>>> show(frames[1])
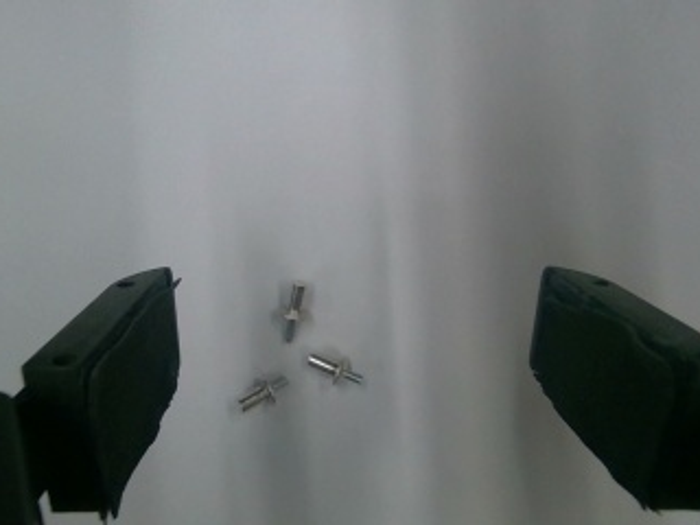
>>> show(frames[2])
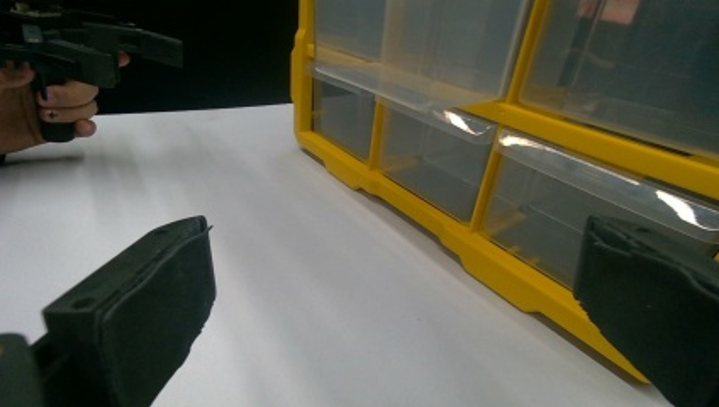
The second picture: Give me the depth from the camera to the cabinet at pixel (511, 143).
22.2 centimetres

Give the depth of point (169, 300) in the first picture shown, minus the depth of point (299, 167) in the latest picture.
-31.1 centimetres

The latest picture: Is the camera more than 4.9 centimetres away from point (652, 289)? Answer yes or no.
yes

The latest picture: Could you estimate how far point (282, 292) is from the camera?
23.7 centimetres

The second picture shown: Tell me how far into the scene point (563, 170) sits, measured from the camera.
20.0 centimetres

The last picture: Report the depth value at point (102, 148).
39.0 centimetres

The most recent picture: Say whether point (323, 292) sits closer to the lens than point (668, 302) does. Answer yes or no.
no

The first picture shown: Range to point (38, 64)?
13.5 centimetres

